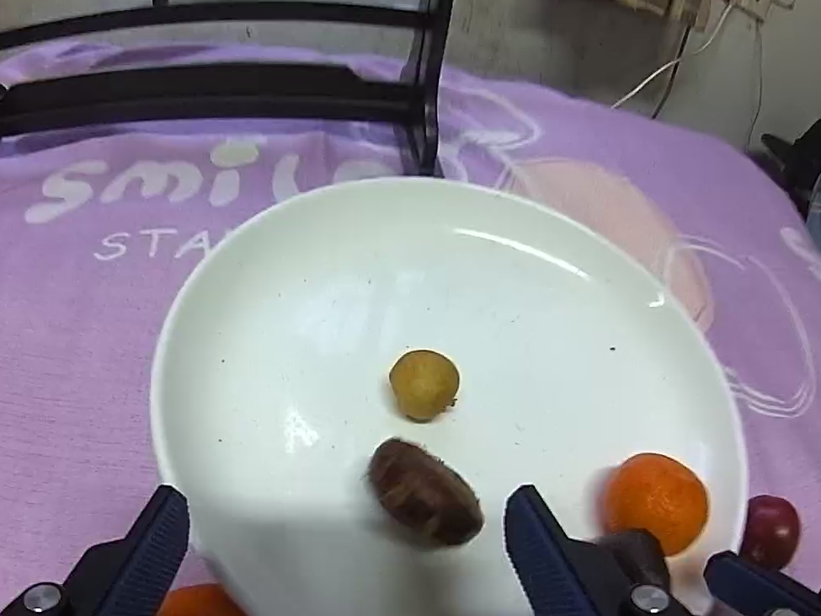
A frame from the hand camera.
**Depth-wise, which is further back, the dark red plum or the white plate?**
the white plate

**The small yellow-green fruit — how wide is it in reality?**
27 millimeters

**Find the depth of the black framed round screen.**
299 millimeters

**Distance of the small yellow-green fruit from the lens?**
196 millimeters

